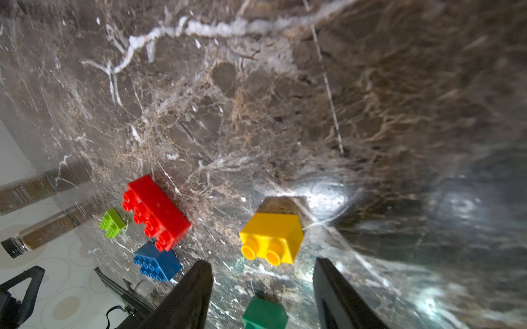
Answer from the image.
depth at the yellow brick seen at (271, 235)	10 cm
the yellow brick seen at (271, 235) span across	4 cm
